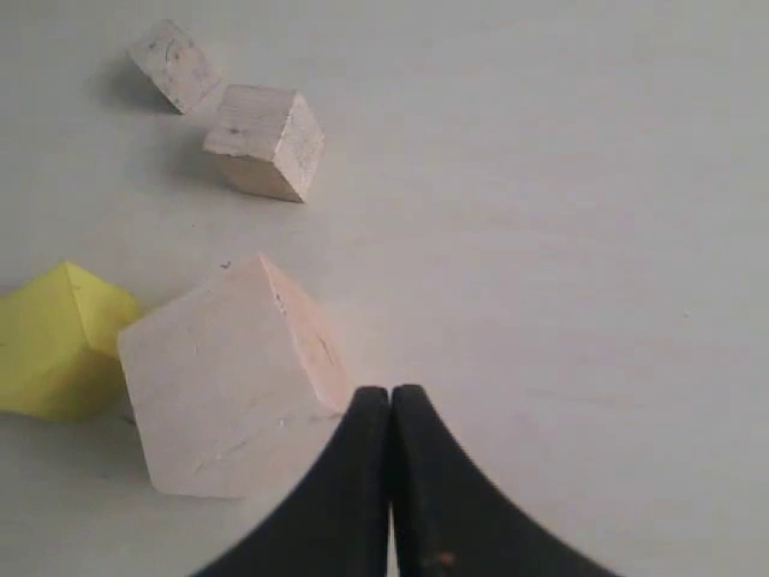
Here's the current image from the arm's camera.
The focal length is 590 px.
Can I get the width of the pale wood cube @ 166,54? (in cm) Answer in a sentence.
I'd say 3.8cm.
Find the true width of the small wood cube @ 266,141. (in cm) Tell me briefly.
Somewhere near 6.6cm.
